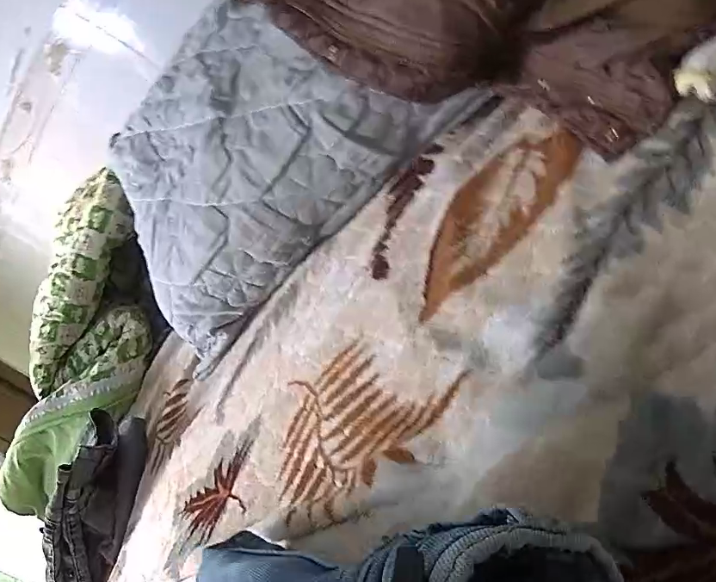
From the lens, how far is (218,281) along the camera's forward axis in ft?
1.84

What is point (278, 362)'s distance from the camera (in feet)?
1.53

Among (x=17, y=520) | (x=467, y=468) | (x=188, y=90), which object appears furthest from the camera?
(x=17, y=520)

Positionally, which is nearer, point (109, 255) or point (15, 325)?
point (109, 255)

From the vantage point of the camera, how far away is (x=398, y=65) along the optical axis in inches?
12.79

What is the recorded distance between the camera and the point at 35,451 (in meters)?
0.73

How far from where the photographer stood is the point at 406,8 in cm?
30.4

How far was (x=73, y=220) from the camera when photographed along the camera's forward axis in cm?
87.0

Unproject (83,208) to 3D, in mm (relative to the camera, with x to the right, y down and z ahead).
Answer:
(-488, -172, 855)

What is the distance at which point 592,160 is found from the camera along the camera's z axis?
29.7 centimetres

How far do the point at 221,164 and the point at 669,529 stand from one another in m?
0.48

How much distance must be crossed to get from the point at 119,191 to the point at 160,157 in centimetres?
16.4

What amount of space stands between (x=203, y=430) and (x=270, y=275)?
0.18 metres

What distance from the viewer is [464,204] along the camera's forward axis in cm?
37.7

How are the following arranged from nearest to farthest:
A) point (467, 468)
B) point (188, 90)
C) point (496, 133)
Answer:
1. point (467, 468)
2. point (496, 133)
3. point (188, 90)

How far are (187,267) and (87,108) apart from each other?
605 mm

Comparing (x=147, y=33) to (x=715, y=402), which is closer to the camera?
(x=715, y=402)

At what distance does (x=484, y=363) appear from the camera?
0.26m

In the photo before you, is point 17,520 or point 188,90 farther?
point 17,520

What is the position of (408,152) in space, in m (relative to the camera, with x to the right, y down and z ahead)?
(0.042, -0.126, 0.466)

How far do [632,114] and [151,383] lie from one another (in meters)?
0.72

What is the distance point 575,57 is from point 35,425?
2.785 ft

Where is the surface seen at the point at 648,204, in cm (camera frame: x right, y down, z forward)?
(14.2, -5.1, 23.7)
